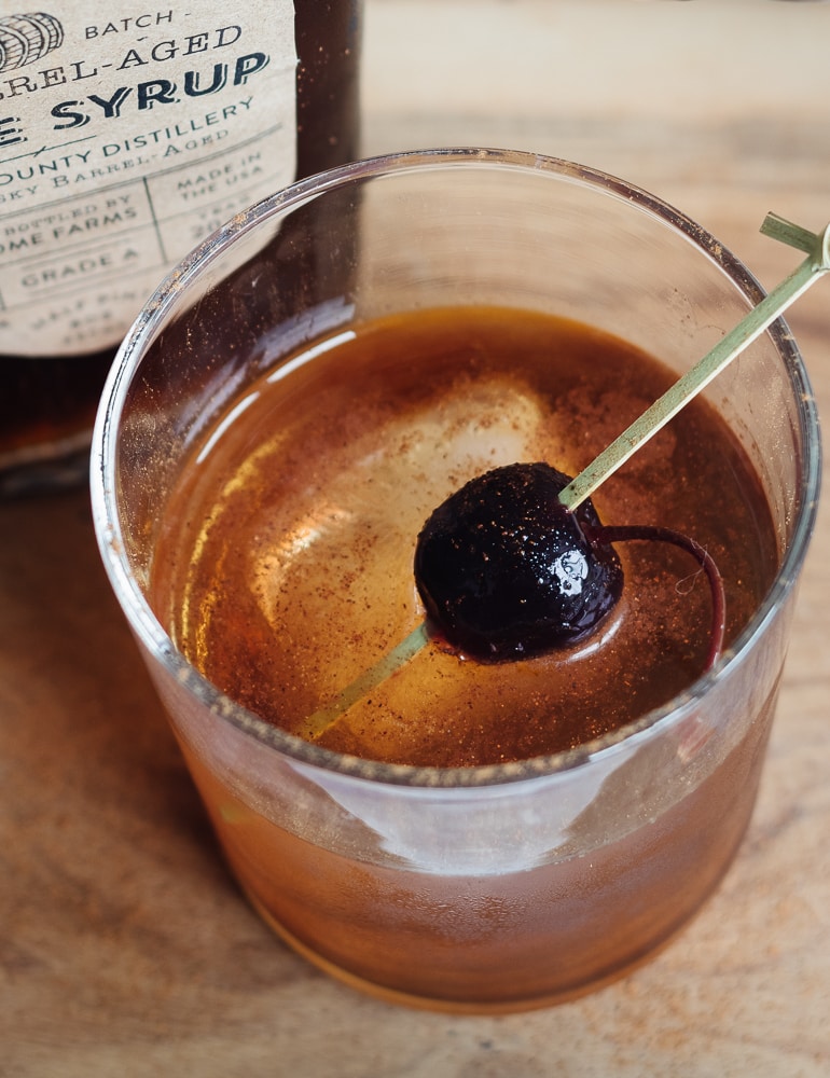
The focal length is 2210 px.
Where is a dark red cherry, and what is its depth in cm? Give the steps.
Location: (514, 565)
Opposite edges: (415, 561), (622, 574)
Span in pixels = sqrt((622 - 415)**2 + (574 - 561)**2) = 207 px
Actual span ~ 2.4 cm
Depth = focal length * actual span / span in pixels = 2210 * 2.4 / 207 = 25.6 cm
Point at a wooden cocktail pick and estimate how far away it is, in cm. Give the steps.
Location: (630, 433)
Opposite edges: (310, 740), (828, 239)
Span in pixels = sqrt((828 - 310)**2 + (740 - 239)**2) = 721 px
Actual span ~ 8.1 cm
Depth = focal length * actual span / span in pixels = 2210 * 8.1 / 721 = 24.8 cm
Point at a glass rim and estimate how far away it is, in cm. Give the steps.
Location: (413, 772)
Opposite edges: (95, 508), (817, 432)
Span in pixels = sqrt((817 - 95)**2 + (508 - 432)**2) = 726 px
Actual span ~ 8.3 cm
Depth = focal length * actual span / span in pixels = 2210 * 8.3 / 726 = 25.3 cm
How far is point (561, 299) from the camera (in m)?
0.31
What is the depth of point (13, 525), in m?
0.34
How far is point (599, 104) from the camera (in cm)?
37.4
